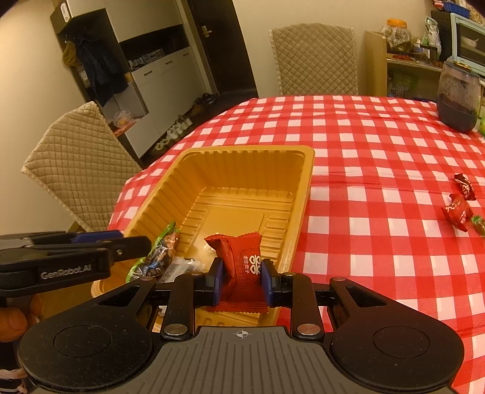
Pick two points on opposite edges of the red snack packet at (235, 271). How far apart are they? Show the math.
Real size ≈ 4.7 cm
Opposite edges: (234, 236), (237, 312)
Size in the image = √((237 − 234)² + (312 − 236)²) = 76 px
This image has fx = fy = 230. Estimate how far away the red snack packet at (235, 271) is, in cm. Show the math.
Distance = focal length × real size / size in the image = 230 × 4.7 / 76 = 14.2 cm
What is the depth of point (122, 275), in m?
0.251
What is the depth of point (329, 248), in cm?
25.5
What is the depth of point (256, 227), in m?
0.303
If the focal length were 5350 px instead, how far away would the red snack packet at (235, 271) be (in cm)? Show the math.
Distance = focal length × real size / size in the image = 5350 × 4.7 / 76 = 330.9 cm
